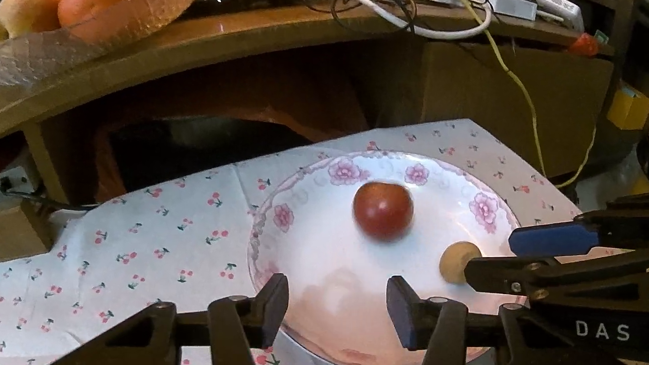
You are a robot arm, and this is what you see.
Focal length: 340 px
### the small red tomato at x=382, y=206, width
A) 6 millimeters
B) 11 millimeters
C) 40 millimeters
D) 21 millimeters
C)

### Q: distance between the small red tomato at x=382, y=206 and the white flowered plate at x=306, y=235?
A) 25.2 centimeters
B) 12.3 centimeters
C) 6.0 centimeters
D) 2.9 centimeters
C)

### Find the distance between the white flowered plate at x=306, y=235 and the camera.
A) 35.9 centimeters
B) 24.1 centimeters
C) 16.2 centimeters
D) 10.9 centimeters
B)

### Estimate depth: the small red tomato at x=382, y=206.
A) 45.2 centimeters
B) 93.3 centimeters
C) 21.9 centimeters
C)

